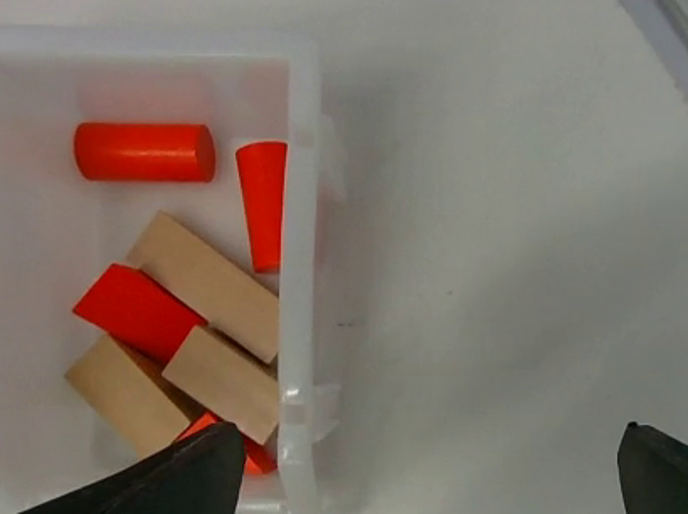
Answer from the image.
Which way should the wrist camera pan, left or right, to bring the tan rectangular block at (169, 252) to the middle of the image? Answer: left
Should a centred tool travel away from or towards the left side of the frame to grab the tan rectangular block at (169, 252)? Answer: towards
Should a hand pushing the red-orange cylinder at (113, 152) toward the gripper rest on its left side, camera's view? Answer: yes
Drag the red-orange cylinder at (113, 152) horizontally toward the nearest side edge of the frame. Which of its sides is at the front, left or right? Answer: left
